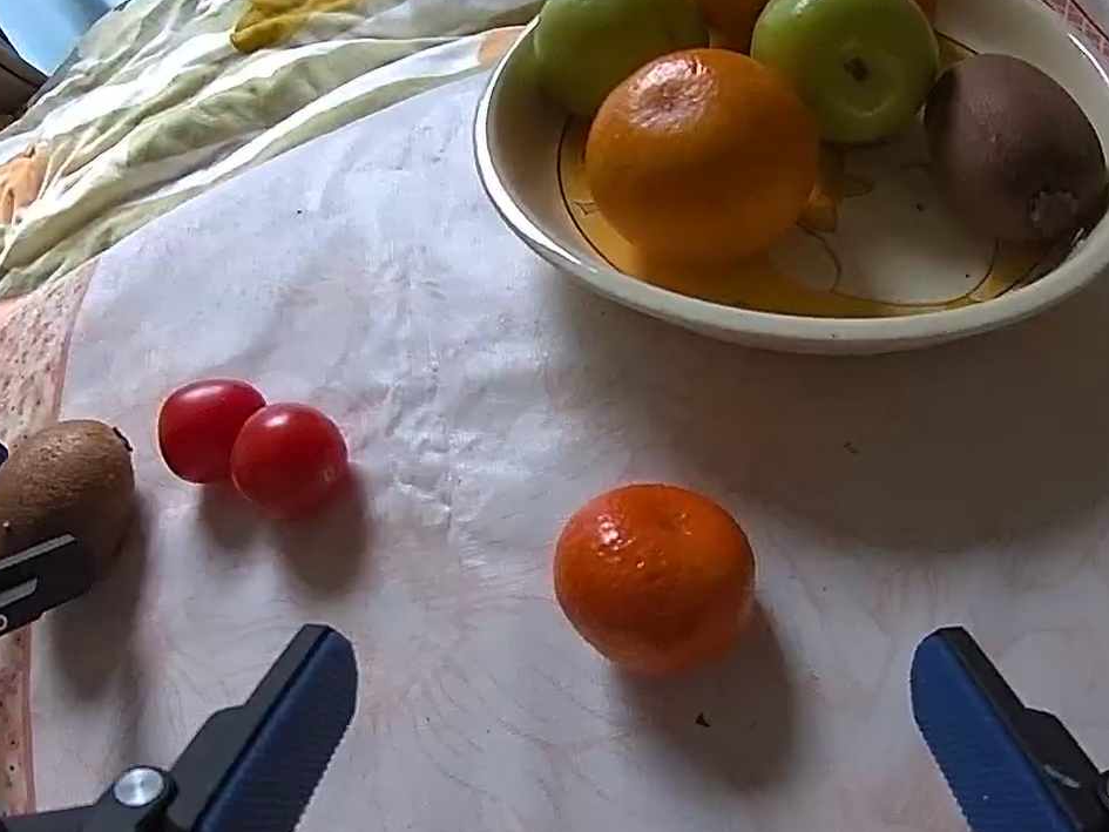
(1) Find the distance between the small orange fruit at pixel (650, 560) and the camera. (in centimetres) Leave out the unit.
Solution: 12.8
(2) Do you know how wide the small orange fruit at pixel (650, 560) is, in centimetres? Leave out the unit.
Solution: 3.8
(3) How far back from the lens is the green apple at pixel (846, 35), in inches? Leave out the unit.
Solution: 6.4
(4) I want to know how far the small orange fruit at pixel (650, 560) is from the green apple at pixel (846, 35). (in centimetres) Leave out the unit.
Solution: 14.4
